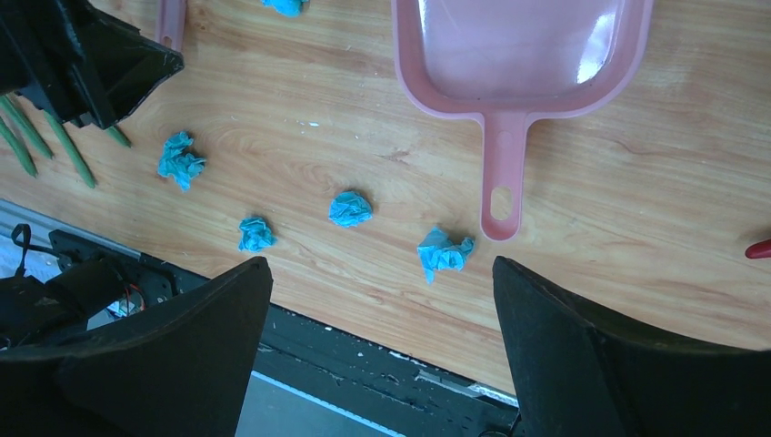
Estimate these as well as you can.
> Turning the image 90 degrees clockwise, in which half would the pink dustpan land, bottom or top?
Bottom.
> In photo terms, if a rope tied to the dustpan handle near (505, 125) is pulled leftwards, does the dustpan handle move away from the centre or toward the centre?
Toward the centre.
